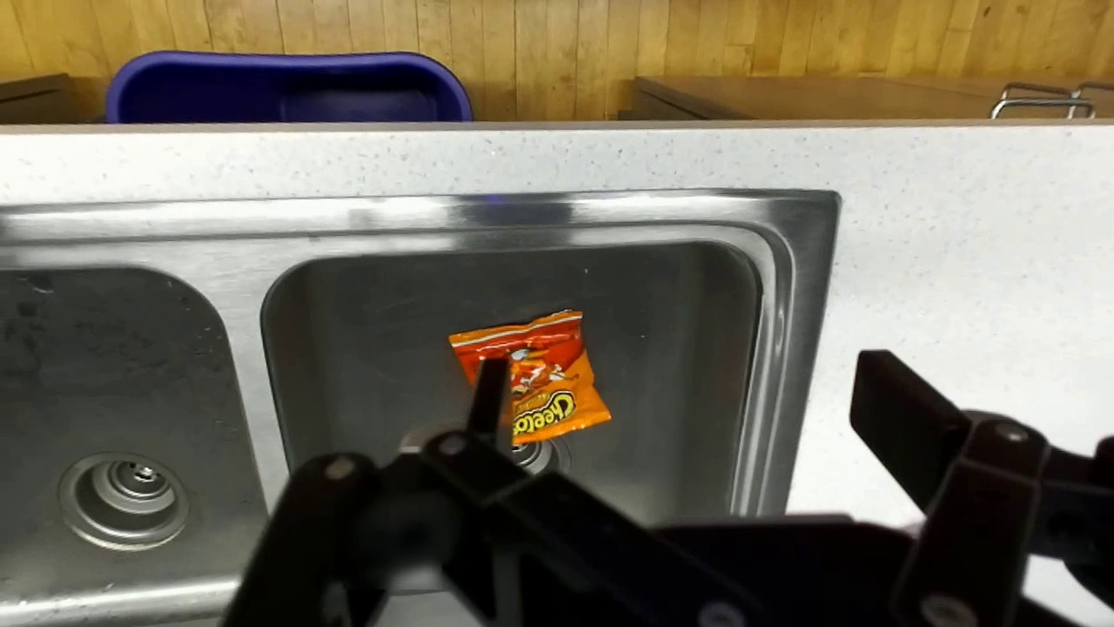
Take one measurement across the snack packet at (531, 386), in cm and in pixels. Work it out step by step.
True size ~ 11.5 cm
Endpoints: (514, 325), (546, 438)
Apparent size = sqrt((546 - 514)**2 + (438 - 325)**2) = 117 px
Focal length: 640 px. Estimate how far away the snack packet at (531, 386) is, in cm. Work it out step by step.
Distance from the camera = focal length * true size / apparent size = 640 * 11.5 / 117 = 62.9 cm
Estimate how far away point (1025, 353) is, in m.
0.534
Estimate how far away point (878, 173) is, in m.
0.446
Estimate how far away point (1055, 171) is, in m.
0.466
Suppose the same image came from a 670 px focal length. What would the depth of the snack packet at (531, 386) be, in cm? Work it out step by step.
Distance from the camera = focal length * true size / apparent size = 670 * 11.5 / 117 = 65.9 cm
